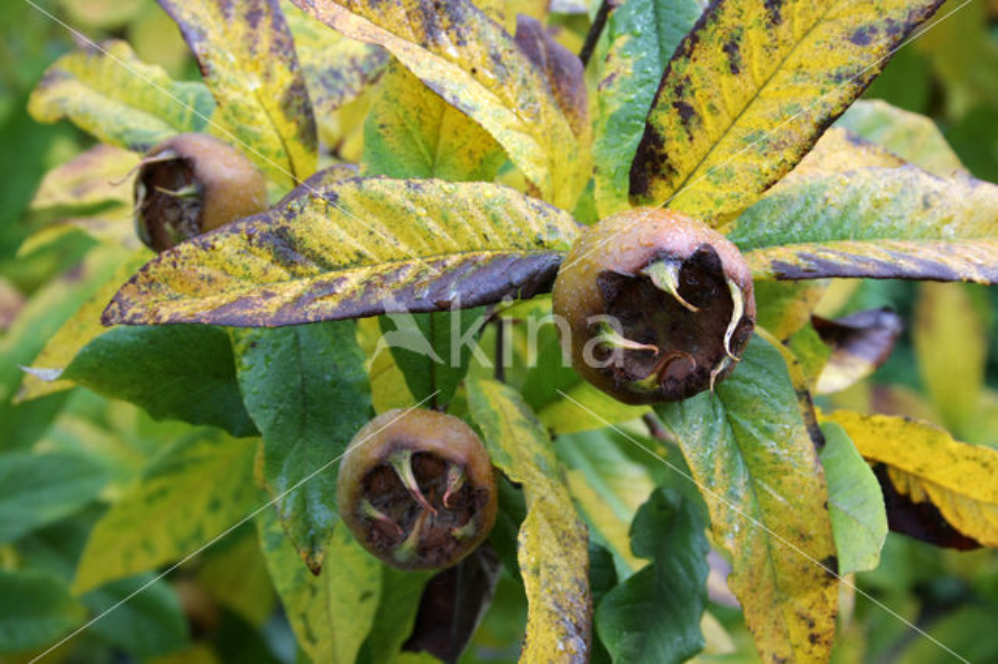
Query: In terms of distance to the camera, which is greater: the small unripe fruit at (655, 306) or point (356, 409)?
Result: point (356, 409)
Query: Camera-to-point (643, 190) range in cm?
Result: 30.3
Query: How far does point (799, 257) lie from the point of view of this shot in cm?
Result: 29.0
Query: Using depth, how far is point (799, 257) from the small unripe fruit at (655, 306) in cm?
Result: 4.0
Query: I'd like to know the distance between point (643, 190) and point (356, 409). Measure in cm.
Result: 7.8
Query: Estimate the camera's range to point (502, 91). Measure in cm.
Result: 31.2
